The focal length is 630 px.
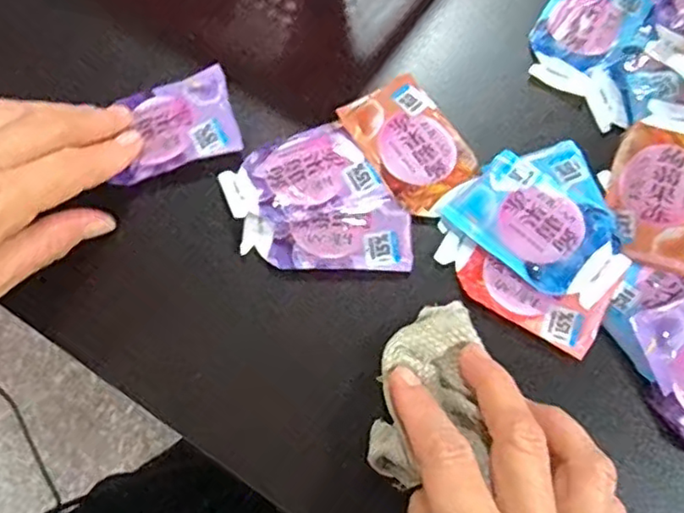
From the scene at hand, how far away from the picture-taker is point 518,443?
0.745 ft

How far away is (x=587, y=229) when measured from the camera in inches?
11.08

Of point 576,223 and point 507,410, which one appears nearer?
point 507,410

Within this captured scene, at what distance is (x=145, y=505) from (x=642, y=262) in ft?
1.205

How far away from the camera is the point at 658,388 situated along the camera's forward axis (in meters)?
0.267

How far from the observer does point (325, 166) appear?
304 mm

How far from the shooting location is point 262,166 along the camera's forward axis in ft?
1.007

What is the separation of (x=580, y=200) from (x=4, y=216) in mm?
244

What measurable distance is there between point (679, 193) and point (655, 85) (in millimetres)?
59

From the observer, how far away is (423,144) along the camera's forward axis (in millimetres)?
305

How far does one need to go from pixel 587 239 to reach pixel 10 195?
9.38 inches

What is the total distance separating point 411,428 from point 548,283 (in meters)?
0.091

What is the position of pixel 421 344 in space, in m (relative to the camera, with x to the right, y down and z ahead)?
(0.035, 0.038, 0.276)

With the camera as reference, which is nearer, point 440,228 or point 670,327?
point 670,327

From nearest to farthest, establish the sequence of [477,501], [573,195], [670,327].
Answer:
[477,501], [670,327], [573,195]

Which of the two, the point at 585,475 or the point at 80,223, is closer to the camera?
the point at 585,475

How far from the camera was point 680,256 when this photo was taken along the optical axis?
0.274 metres

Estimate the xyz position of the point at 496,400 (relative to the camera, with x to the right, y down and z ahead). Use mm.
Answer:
(60, 56, 245)

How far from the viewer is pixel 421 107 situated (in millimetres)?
313

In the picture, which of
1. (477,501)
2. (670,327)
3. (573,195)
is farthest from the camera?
(573,195)

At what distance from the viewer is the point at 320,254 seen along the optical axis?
292 mm

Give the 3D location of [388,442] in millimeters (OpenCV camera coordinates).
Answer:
(19, 76, 257)

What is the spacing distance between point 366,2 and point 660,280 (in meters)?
0.205
